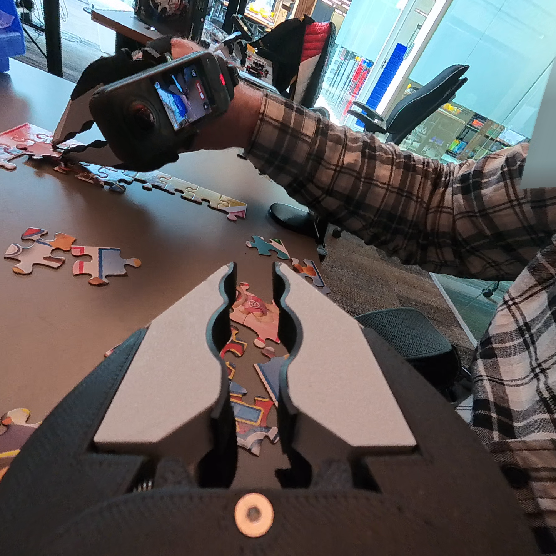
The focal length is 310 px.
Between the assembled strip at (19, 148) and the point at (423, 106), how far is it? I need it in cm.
Roughly 197.6 centimetres.
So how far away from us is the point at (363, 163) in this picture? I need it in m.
Around 0.361 metres.
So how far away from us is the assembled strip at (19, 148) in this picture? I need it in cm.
Approximately 30.2 centimetres.
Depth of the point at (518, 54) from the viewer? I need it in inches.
It's 108.3 inches away.
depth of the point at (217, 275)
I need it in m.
It's 0.121 metres away.
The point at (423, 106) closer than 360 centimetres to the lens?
yes
